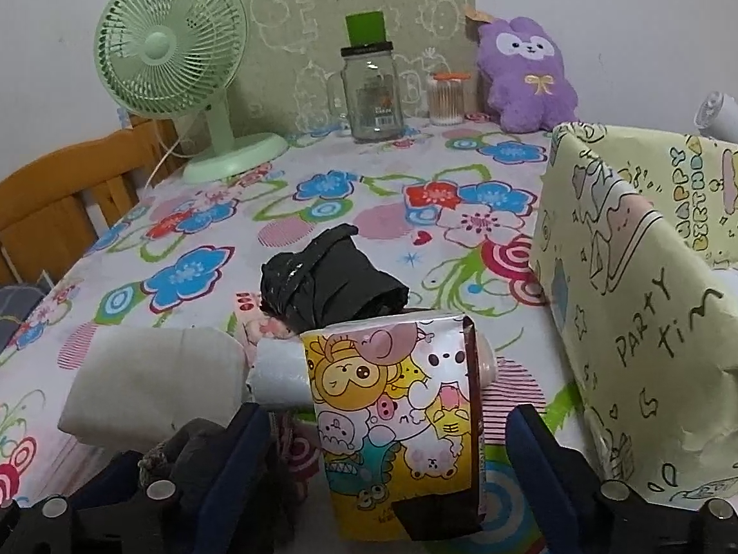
Which side should I shove the yellow-green paper-wrapped box at (713, 317) from, left or right, so it slides out of the frame across the more distant side edge?
Right
False or true: from the camera, it is false that the cartoon-print tissue pack is right of the white foam block at (159, 381)?
False
Where, left or right, would the yellow-green paper-wrapped box at (713, 317) be in a left-right mirrored copy of the picture?
Left
Which of the cartoon-print tissue pack or the white foam block at (159, 381) does not have the other one to its left, from the camera's view?
The white foam block
